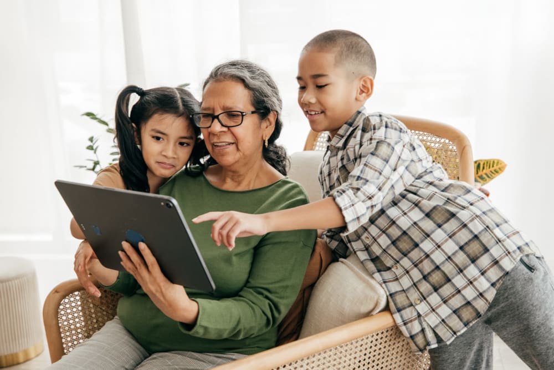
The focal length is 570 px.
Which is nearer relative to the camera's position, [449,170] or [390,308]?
[390,308]

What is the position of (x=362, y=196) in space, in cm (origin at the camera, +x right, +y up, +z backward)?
(18, -2, -124)

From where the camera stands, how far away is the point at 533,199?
2.80 meters

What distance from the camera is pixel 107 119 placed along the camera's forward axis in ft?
10.6

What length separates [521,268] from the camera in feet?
4.19

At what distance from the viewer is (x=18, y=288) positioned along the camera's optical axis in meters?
2.51

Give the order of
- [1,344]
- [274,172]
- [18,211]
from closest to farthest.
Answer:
1. [274,172]
2. [1,344]
3. [18,211]

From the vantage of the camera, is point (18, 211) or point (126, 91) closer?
point (126, 91)

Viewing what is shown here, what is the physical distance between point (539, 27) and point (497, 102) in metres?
0.38

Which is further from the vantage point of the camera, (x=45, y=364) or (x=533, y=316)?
(x=45, y=364)

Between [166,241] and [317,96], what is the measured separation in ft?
1.93

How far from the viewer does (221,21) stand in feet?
9.65

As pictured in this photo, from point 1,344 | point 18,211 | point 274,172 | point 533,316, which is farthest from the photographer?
point 18,211

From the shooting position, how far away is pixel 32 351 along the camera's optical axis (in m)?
2.61

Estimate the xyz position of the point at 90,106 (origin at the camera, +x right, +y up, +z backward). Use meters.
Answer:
(-1.07, 0.45, -3.29)

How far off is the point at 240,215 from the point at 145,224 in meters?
0.18

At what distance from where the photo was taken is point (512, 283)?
4.17ft

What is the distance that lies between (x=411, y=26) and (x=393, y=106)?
0.39 m

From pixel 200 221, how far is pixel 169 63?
2.11 m

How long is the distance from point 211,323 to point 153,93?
639 mm

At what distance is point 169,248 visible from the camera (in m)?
1.04

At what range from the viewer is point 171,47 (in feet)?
9.76

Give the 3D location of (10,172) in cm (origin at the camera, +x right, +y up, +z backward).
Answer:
(-158, 7, -340)
